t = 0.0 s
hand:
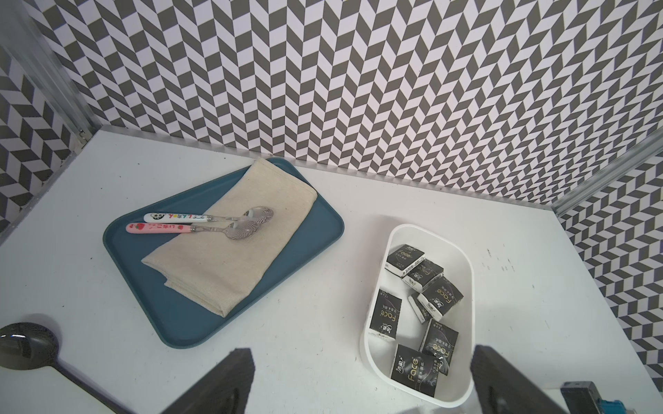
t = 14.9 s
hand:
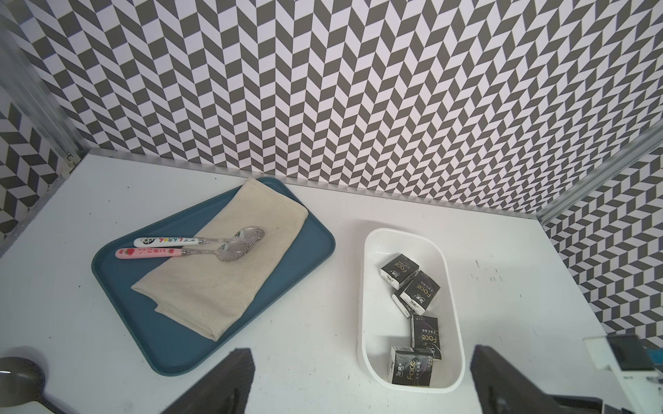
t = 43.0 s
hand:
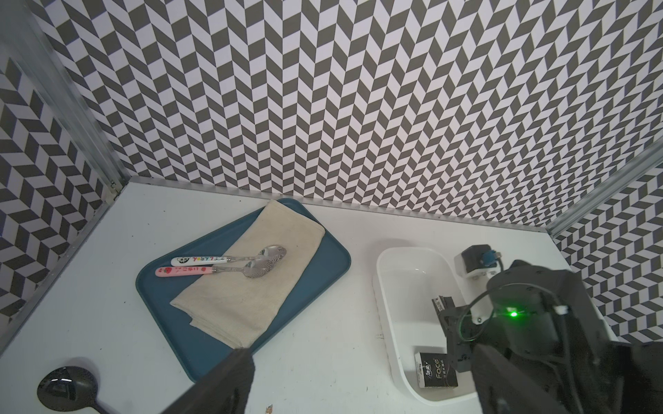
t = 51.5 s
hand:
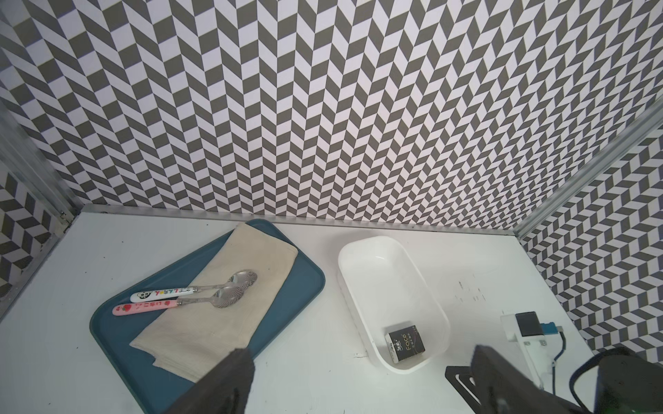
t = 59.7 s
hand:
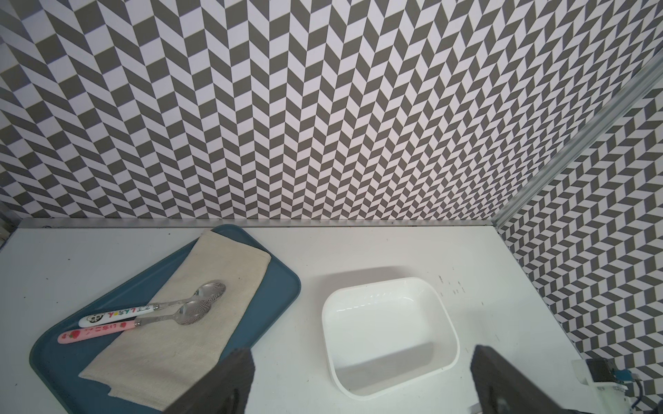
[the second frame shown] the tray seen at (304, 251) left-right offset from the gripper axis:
left 73 mm
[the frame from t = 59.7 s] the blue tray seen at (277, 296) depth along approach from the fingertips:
271 mm
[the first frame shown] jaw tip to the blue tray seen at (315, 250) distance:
334 mm
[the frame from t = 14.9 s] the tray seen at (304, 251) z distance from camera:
447 mm
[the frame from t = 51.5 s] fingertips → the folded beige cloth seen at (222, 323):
381 mm
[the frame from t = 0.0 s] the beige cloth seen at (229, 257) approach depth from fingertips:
240 mm
